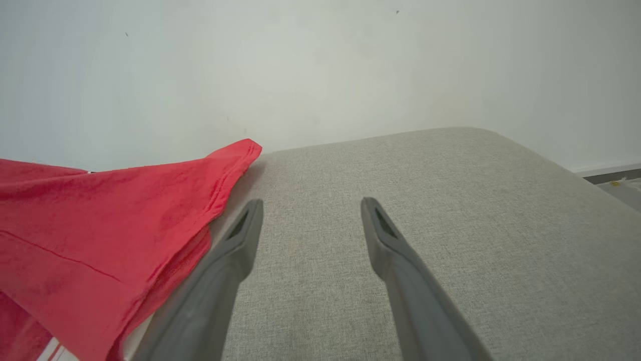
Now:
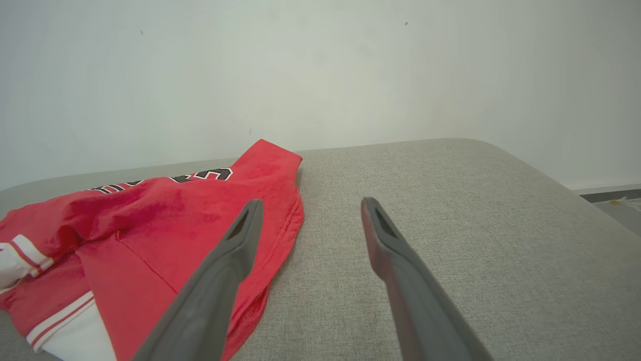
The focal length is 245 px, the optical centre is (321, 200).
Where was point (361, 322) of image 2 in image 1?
[370, 323]
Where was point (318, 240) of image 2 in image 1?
[320, 240]
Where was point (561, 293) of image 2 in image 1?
[574, 281]
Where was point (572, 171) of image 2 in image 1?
[572, 154]
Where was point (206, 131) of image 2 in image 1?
[200, 133]
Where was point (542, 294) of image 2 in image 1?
[555, 283]
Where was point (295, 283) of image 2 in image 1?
[299, 286]
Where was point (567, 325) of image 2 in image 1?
[583, 314]
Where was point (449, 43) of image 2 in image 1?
[442, 29]
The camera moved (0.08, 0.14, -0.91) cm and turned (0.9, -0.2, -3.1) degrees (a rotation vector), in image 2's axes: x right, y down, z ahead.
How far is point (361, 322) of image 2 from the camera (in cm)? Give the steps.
In image 1: (370, 323)
Lens distortion: small
With the camera's turn undone = (370, 323) rotated by (-0.9, 0.2, 3.1) degrees = (364, 330)
Parallax in y = 330 - 322 = 8 px, too small to triangulate
Depth: about 18.1 cm
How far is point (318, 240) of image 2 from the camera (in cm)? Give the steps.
In image 1: (320, 240)
Lens distortion: small
With the camera's turn undone = (320, 240) rotated by (-0.9, 0.2, 3.1) degrees = (319, 244)
Parallax in y = 244 - 240 = 4 px, too small to triangulate
Depth: about 24.6 cm
